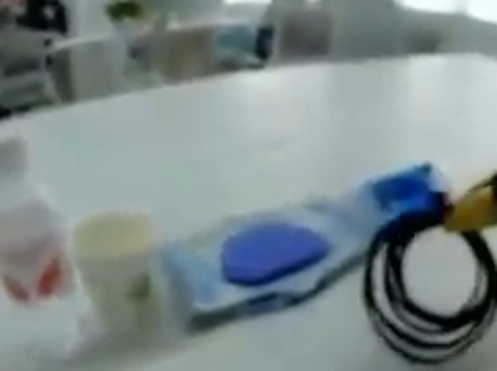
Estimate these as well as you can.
If I drag the blue disc straight away from the cup, which way does it move in the image, left or right?
A) left
B) right

B)

Which side of the image has the cup in it, left or right?
A) right
B) left

B)

